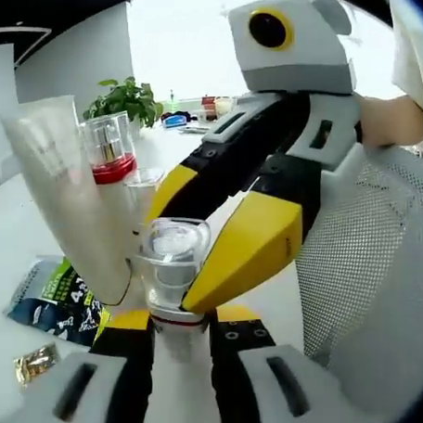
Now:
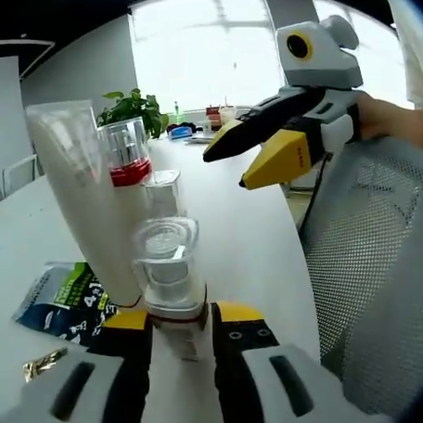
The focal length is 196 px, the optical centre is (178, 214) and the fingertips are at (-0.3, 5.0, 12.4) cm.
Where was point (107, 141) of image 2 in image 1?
[90, 137]
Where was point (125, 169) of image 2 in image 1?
[108, 166]
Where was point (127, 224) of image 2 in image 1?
[109, 222]
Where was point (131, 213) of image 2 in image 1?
[113, 212]
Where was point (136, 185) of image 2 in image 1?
[119, 183]
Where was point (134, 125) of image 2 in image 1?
[119, 120]
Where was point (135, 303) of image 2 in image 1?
[120, 302]
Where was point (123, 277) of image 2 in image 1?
[107, 276]
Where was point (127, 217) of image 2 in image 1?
[109, 215]
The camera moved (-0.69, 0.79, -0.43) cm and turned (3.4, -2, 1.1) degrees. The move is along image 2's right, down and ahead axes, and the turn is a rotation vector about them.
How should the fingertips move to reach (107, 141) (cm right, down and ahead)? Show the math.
In image 1: (90, 137)
Lens distortion: too large to triangulate
Depth by eye ≈ 12.9 cm
Right of the camera ≈ -5.2 cm
Down from the camera ≈ -5.3 cm
From the fingertips = (right, down, depth) - fingertips = (-5.2, -5.3, 12.9) - (-0.3, 5.0, 12.4) = (-4.9, -10.3, 0.5) cm
Between the fingers? no
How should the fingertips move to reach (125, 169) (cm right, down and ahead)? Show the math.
In image 1: (108, 166)
Lens distortion: too large to triangulate
Depth by eye ≈ 14.1 cm
Right of the camera ≈ -4.0 cm
Down from the camera ≈ -3.4 cm
From the fingertips = (right, down, depth) - fingertips = (-4.0, -3.4, 14.1) - (-0.3, 5.0, 12.4) = (-3.7, -8.4, 1.7) cm
Between the fingers? no
